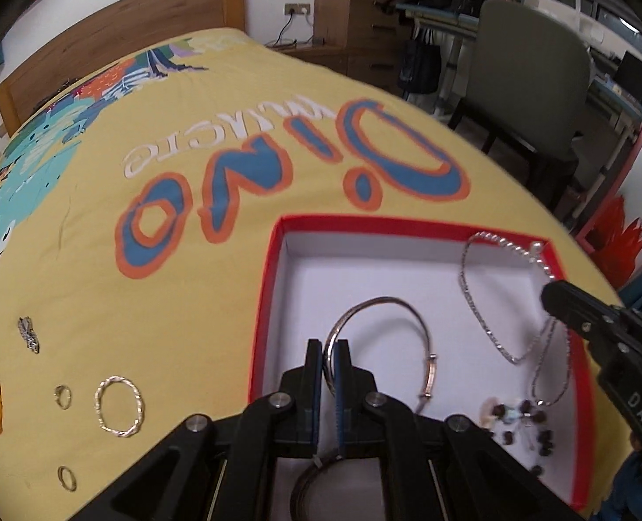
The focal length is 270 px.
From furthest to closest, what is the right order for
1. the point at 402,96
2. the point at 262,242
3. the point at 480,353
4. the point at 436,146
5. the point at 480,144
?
the point at 402,96, the point at 480,144, the point at 436,146, the point at 262,242, the point at 480,353

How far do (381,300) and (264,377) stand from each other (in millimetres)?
83

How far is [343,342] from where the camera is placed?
4.46 inches

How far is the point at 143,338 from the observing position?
146 mm

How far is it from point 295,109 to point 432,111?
62.78 inches

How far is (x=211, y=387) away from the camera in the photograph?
133 mm

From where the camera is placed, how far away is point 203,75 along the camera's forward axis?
1.729ft

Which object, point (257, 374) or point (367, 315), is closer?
point (257, 374)

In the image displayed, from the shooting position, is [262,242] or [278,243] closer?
[278,243]

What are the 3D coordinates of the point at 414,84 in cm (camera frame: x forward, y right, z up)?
(120.5, 51.1, 99.3)

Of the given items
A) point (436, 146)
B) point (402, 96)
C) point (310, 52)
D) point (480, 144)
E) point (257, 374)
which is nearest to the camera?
point (257, 374)

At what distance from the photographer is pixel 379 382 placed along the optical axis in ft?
0.455

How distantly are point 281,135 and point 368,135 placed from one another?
0.098 m

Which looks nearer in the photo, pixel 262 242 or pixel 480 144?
pixel 262 242

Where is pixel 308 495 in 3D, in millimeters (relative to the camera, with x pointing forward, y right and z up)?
(101, -8, -122)

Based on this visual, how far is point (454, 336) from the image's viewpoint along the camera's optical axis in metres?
0.153

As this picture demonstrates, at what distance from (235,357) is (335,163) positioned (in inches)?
7.21

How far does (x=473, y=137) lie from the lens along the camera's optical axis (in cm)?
129.1

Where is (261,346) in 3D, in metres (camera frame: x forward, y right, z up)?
(0.123, -0.029, -0.041)

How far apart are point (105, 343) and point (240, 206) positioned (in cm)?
15.1

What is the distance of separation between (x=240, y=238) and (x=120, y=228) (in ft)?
0.423

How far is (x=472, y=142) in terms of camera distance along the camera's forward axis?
1287 millimetres

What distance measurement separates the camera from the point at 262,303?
0.130m
